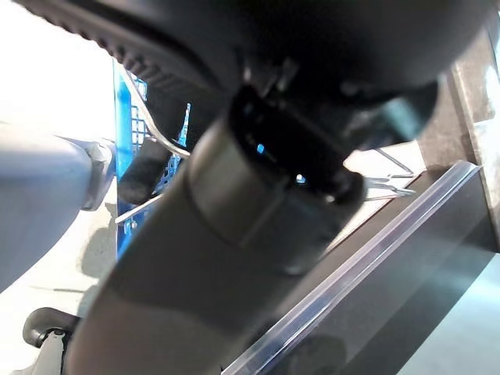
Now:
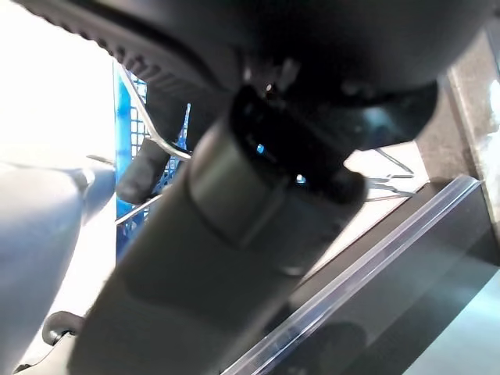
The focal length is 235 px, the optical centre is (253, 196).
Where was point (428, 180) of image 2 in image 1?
[425, 169]
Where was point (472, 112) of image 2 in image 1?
[471, 97]
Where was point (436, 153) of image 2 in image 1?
[433, 141]
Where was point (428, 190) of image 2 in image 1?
[425, 178]
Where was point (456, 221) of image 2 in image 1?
[456, 208]
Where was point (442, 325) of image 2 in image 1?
[442, 313]
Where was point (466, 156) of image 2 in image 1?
[464, 142]
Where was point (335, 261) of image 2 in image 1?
[335, 250]
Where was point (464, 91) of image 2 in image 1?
[464, 76]
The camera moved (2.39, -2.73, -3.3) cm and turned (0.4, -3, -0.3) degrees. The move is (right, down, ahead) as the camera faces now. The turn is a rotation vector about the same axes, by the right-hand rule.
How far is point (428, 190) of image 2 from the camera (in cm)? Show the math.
Same point in image 1: (425, 178)
Lens distortion: small
With the camera's turn undone = (425, 178) rotated by (-0.4, 3, 0.3) degrees = (445, 180)
Shift in x = 445 − 428 = 17 px
Pixels from centre = 445 − 253 = 192 px
Depth = (focal length × move right − pixels from centre × move ahead) ÷ shift = (235 × 2.39 − 192 × (-3.3)) ÷ 17 = (561.65 − (-633.6)) ÷ 17 = 1195.25 ÷ 17 = 70.3 cm
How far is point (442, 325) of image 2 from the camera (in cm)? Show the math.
Same point in image 1: (442, 313)
Lens distortion: small
With the camera's turn undone = (442, 313) rotated by (-0.4, 3, 0.3) degrees = (463, 322)
Shift in x = 463 − 442 = 21 px
Pixels from centre = 463 − 253 = 210 px
Depth = (focal length × move right − pixels from centre × move ahead) ÷ shift = (235 × 2.39 − 210 × (-3.3)) ÷ 21 = (561.65 − (-693)) ÷ 21 = 1254.65 ÷ 21 = 59.7 cm
